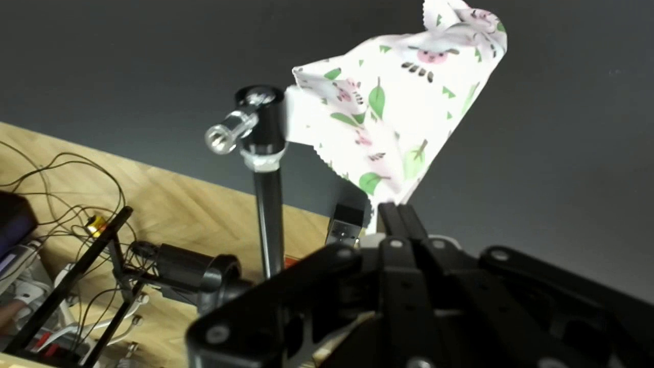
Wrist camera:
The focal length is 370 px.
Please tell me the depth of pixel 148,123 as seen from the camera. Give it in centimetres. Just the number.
54

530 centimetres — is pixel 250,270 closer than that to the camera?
Yes

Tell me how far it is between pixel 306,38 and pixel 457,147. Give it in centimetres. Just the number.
23

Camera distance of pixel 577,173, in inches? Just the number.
19

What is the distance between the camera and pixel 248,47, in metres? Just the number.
0.44

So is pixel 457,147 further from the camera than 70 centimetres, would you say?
No

